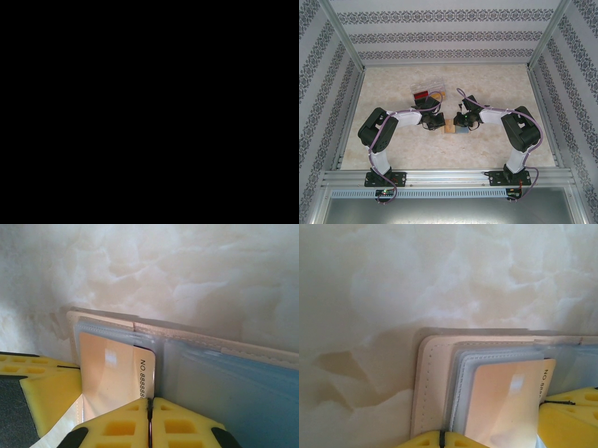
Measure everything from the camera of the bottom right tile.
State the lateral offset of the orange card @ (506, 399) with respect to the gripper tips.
0.029 m to the right
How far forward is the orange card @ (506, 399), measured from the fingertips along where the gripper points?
about 0.013 m
